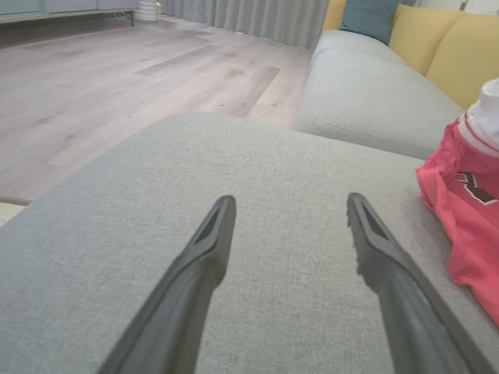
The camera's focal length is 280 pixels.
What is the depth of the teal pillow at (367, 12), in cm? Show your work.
Real size ~ 41.6 cm
Edge pixels: (346, 7), (392, 18)
Size in the image = sqrt((392 - 346)**2 + (18 - 7)**2) = 47 px
Distance = focal length * real size / size in the image = 280 * 41.6 / 47 = 247.8 cm
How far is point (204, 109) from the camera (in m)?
1.372
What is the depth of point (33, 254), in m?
0.213
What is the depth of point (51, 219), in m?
0.245
